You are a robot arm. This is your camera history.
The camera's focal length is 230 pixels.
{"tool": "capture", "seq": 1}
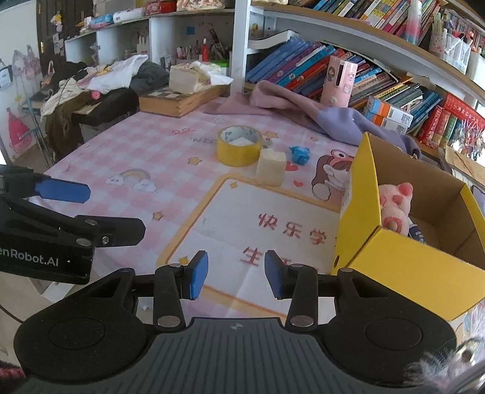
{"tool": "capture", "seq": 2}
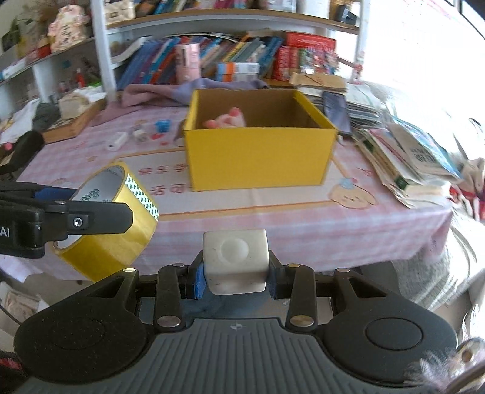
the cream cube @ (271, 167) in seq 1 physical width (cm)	5
